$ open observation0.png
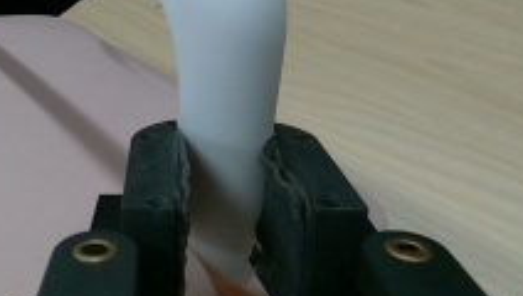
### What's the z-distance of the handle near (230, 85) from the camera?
Roughly 80 mm from the viewpoint.

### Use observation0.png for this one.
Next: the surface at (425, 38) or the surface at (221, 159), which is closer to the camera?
The surface at (221, 159) is closer.

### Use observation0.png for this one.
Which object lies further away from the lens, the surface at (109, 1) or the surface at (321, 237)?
The surface at (109, 1), I'd say.

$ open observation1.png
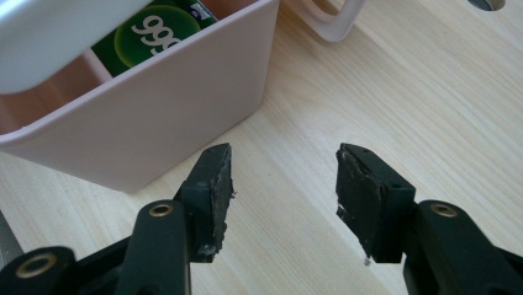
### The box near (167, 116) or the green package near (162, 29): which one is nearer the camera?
I'd say the box.

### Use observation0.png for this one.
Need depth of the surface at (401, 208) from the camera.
341 mm.

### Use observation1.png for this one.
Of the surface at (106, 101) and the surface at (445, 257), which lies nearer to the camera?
The nearer one is the surface at (445, 257).

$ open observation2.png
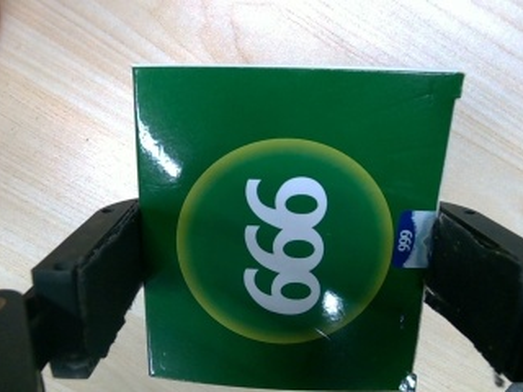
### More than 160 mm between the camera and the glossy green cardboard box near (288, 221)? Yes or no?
no

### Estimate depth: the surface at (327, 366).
Somewhere near 93 mm.

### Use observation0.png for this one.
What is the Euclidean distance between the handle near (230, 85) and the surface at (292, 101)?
They're about 339 mm apart.

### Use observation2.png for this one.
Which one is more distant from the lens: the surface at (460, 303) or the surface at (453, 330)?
The surface at (453, 330) is farther.

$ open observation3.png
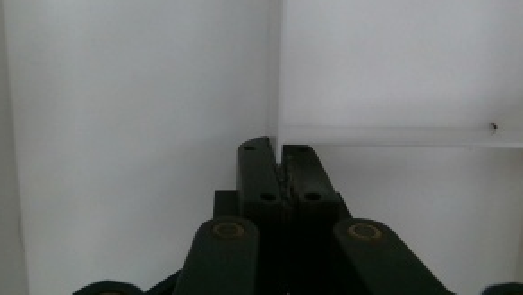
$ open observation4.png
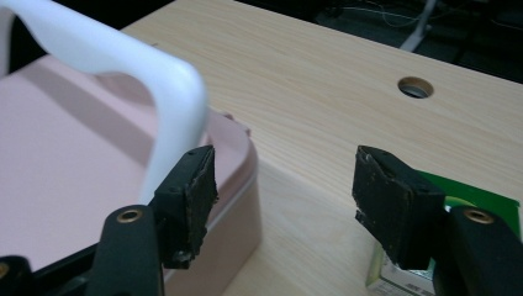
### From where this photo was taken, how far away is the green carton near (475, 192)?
The green carton near (475, 192) sits about 202 mm away.

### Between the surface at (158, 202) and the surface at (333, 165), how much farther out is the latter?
Approximately 247 mm.

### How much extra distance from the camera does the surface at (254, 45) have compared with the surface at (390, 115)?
Roughly 123 mm.

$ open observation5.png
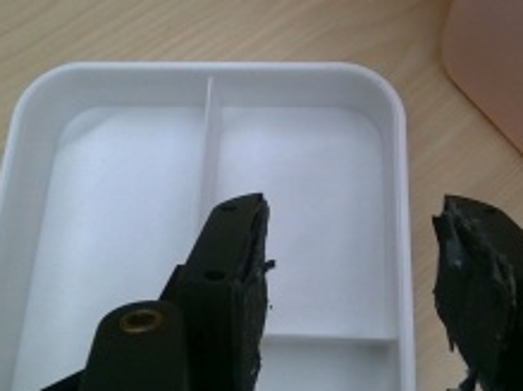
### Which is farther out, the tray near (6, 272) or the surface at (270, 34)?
the surface at (270, 34)

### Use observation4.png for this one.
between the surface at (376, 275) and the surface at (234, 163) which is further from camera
The surface at (376, 275) is farther.

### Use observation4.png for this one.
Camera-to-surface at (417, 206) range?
The depth is 67 mm.

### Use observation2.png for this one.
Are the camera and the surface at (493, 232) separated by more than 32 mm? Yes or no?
yes

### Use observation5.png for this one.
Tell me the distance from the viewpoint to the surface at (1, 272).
Close to 206 mm.

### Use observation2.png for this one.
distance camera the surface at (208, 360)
Close to 95 mm.

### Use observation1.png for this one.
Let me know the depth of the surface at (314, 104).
Its depth is about 249 mm.

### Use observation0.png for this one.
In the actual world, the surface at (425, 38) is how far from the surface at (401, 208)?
Roughly 155 mm.

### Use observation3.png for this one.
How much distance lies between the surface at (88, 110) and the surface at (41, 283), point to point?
Best guess: 54 mm.

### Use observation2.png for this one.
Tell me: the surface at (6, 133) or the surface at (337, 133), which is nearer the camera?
Pretty sure it's the surface at (337, 133).

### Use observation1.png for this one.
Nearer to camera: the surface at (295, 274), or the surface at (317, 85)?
Going with the surface at (295, 274).

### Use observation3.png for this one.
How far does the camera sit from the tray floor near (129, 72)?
113 mm from the camera.

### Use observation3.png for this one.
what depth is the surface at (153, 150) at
118 mm.

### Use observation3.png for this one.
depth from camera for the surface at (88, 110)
About 115 mm.

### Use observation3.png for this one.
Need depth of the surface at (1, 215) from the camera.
95 mm.

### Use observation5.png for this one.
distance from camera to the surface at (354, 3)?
About 252 mm.

